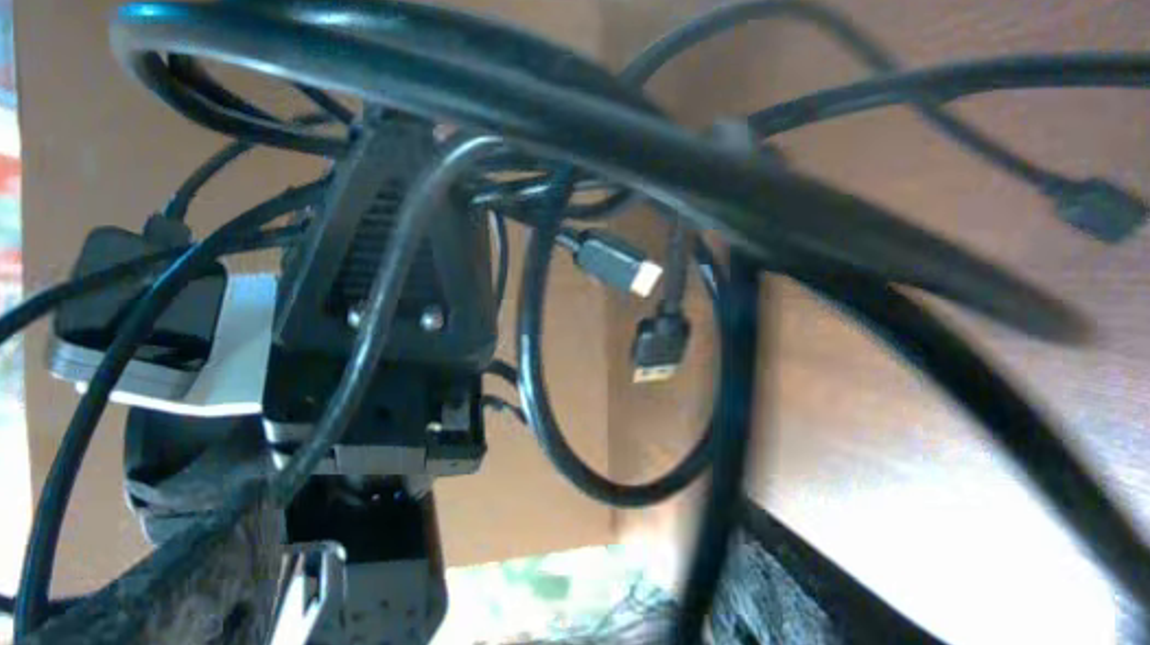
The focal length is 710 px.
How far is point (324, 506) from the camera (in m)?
0.295
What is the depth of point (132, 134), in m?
0.900
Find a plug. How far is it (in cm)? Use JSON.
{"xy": [1094, 204], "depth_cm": 35.3}
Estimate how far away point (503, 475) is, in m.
1.064
